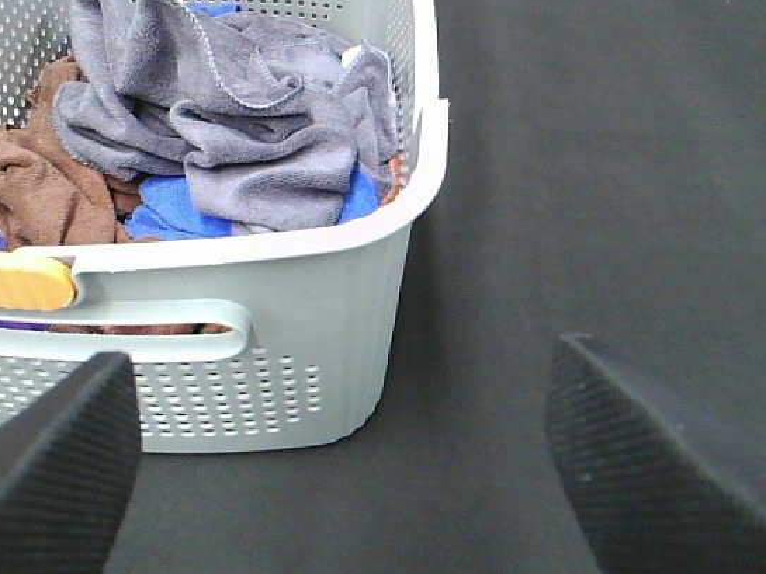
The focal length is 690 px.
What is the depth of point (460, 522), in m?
0.346
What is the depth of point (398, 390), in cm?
39.2
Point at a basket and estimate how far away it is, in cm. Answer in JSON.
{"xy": [312, 312], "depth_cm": 25.6}
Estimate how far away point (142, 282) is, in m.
0.228
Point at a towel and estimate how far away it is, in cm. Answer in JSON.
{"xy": [242, 115], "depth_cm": 38.6}
